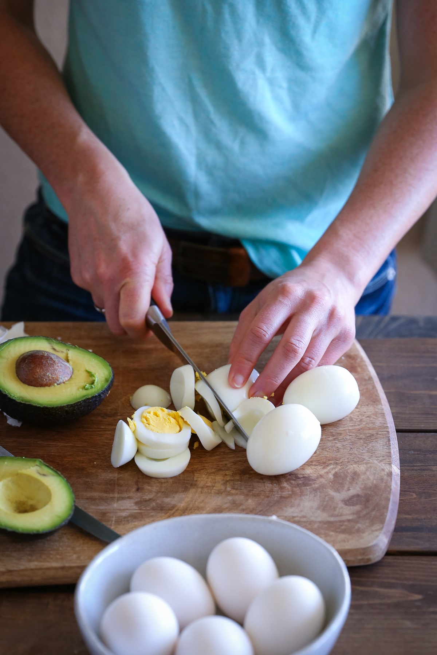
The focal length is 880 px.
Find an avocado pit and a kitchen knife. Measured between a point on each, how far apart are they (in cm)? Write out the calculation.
Avocado pit: at (42, 369), depth: about 58.7 cm
Kitchen knife: at (178, 350), depth: about 64.2 cm
Difference across the image: about 8.9 cm
Depth difference = 64.2 - 58.7 = 5.5 cm
Total distance = sqrt(difference across the image^2 + depth difference^2) = sqrt(8.9^2 + 5.5^2) = 10.5 cm
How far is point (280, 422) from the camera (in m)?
0.54
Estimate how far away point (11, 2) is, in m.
0.75
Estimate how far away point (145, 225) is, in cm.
66.2
